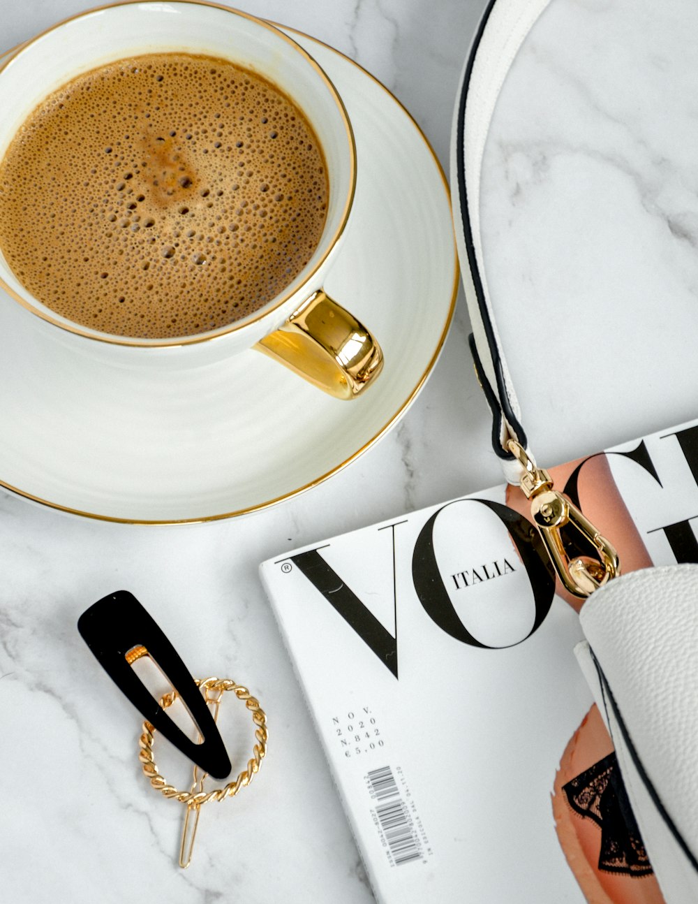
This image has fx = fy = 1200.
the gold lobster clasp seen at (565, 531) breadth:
0.6 inches.
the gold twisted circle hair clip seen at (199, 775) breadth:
1.4 inches.
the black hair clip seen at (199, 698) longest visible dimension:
2.9 inches.
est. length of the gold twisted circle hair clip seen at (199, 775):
2.3 inches.
